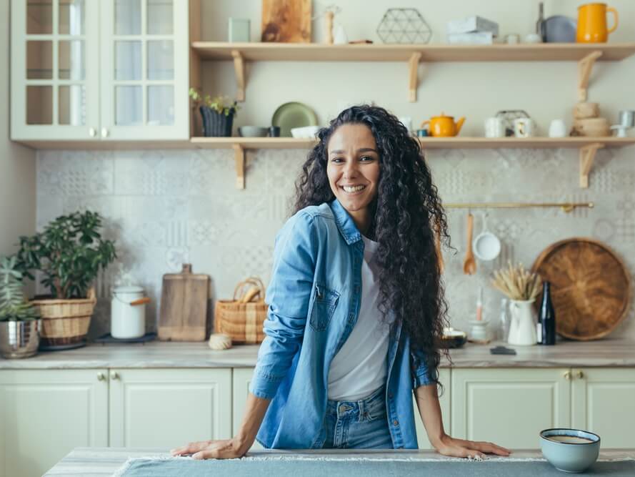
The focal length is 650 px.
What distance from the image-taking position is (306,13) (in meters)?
3.13

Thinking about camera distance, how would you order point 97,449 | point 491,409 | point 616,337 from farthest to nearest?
point 616,337
point 491,409
point 97,449

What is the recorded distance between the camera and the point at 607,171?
10.4 feet

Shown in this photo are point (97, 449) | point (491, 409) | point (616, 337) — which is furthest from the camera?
point (616, 337)

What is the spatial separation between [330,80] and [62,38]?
1.24m

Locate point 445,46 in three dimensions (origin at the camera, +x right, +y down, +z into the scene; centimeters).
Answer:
(58, -87, 293)

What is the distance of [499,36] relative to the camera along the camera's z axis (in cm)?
317

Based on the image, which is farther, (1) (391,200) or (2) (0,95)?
(2) (0,95)

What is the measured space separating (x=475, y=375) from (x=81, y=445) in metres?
1.64

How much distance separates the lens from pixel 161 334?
10.1 feet

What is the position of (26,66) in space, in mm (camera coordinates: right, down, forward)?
(-1307, -769, 2925)

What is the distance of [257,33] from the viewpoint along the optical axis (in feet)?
10.4

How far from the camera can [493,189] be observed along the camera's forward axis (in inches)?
126

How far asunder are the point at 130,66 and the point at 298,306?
74.2 inches

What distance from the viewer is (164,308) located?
314cm

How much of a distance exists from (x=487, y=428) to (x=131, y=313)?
167 cm

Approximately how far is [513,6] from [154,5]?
1.72 metres

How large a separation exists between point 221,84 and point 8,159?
1.04m

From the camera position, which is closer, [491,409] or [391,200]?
[391,200]

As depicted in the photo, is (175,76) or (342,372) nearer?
(342,372)

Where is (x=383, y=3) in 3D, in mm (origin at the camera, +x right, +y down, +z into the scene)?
(328, -1158, 3184)

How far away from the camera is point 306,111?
3.16m

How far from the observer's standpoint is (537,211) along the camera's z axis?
3.19 metres
